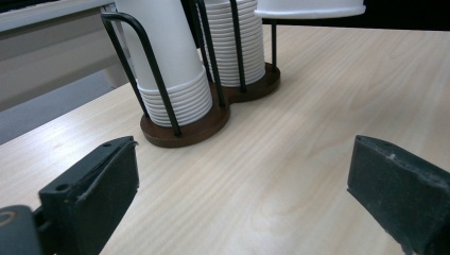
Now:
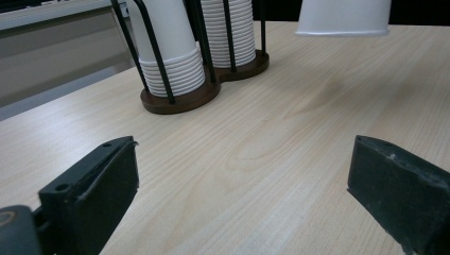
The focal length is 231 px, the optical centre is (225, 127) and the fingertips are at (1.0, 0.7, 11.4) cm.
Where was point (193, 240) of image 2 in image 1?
out of view
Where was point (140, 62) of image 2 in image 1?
[139, 88]
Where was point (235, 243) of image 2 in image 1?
out of view
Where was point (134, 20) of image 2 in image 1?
[131, 43]
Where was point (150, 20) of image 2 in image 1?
[151, 47]
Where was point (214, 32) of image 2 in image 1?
[222, 49]
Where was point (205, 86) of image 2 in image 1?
[213, 112]
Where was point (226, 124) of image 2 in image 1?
[243, 163]
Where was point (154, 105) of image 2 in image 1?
[157, 138]
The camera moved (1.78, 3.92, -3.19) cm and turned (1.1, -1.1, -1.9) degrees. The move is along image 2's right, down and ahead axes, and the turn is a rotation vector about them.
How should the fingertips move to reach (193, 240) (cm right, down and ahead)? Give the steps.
In image 1: out of view, so can't triangulate
Estimated depth ≈ 14.0 cm
Right of the camera = (x − centre x) × depth / focal length = (193 − 225) × 14.0 / 231 = -1.9 cm
Down from the camera = (y − centre y) × depth / focal length = (240 − 127) × 14.0 / 231 = 6.8 cm
From the fingertips = (right, down, depth) − fingertips = (-1.9, 6.8, 14.0) − (1.0, 0.7, 11.4) = (-2.9, 6.1, 2.6) cm
Is that point where the fingertips would close? no
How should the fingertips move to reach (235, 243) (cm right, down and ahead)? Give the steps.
In image 1: out of view, so can't triangulate
Estimated depth ≈ 13.5 cm
Right of the camera = (x − centre x) × depth / focal length = (235 − 225) × 13.5 / 231 = 0.6 cm
Down from the camera = (y − centre y) × depth / focal length = (243 − 127) × 13.5 / 231 = 6.8 cm
From the fingertips = (right, down, depth) − fingertips = (0.6, 6.8, 13.5) − (1.0, 0.7, 11.4) = (-0.4, 6.1, 2.1) cm
Is that point where the fingertips would close? no
